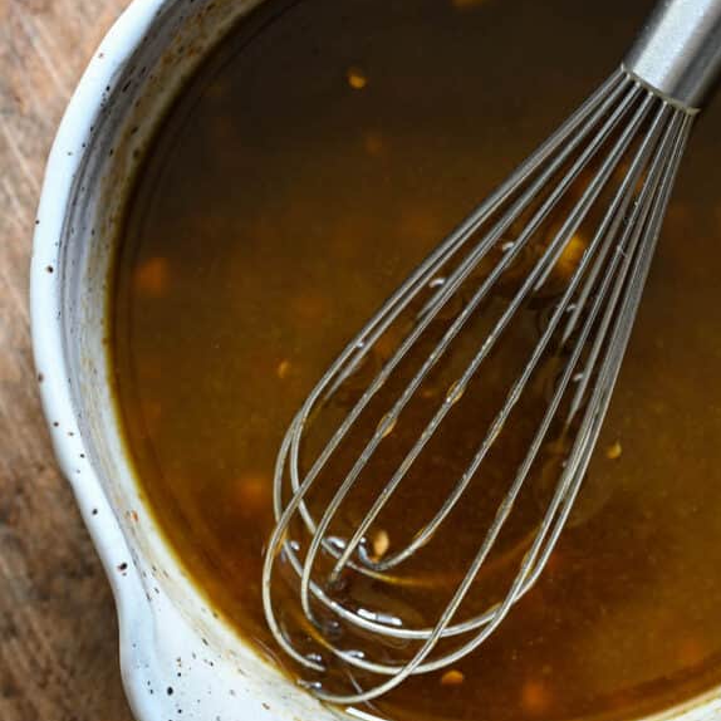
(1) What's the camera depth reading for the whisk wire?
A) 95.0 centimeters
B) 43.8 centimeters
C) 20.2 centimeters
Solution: B)
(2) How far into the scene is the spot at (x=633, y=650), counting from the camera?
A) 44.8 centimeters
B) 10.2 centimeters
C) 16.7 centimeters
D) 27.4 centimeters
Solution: A)
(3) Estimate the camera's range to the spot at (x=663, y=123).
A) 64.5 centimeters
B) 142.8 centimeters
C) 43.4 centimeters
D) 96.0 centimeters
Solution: C)
